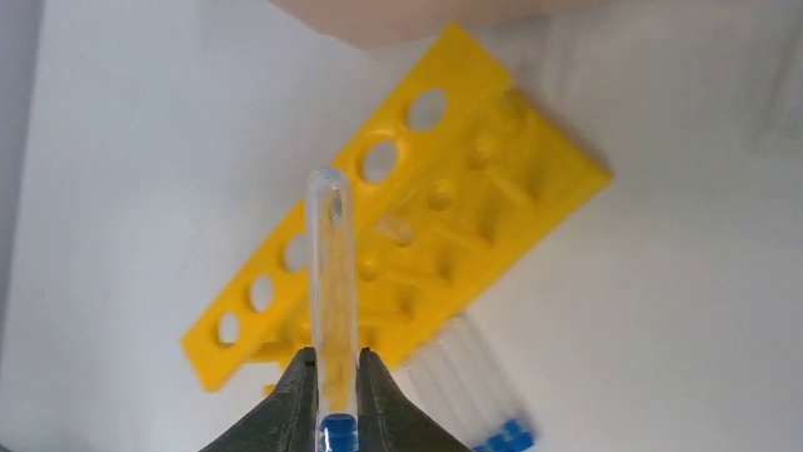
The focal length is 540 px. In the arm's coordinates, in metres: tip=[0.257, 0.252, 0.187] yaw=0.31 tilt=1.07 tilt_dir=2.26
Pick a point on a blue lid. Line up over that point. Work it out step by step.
Blue lid: at (338, 440)
Where the gripper would land: (521, 345)
Offset right in the image ≈ 0.012 m (as if seen from straight overhead; perspective puts the point's pixel left of the landing spot)
Offset up in the image ≈ -0.018 m
Image right, in the arm's axes = (cos(yaw), sin(yaw)) = (cos(0.31), sin(0.31)) = (0.952, 0.305)
Image up, in the arm's axes = (-sin(yaw), cos(yaw)) = (-0.305, 0.952)
Move = offset right * image right + offset up * image up = 0.012 * (0.952, 0.305) + (-0.018) * (-0.305, 0.952) = (0.017, -0.013) m
Goal = tip + move = (0.257, 0.252) + (0.017, -0.013) = (0.274, 0.239) m
Length of the move = sqrt(0.017^2 + (-0.013)^2) = 0.021 m
Lined up already (within 0.02 m)? 0.021 >= 0.02, so no
